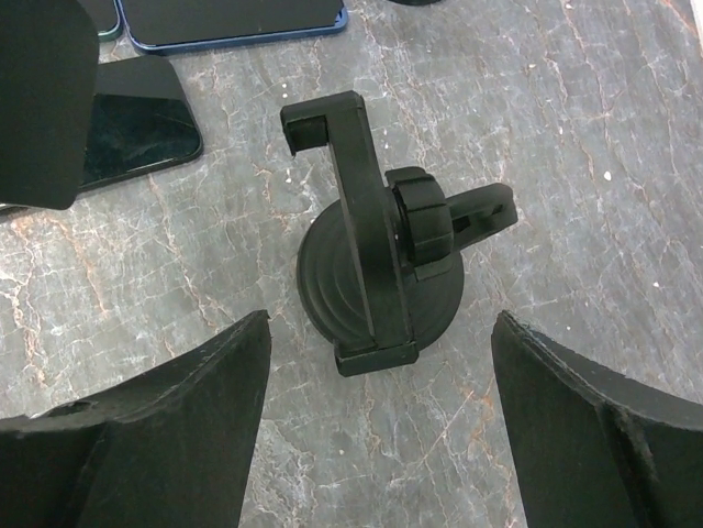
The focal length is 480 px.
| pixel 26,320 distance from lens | 27.1 centimeters. |
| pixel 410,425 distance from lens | 30.6 centimeters. |
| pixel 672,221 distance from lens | 38.9 centimeters. |
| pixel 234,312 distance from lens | 29.5 centimeters. |
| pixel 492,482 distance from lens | 31.1 centimeters. |
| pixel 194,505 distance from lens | 9.1 centimeters. |
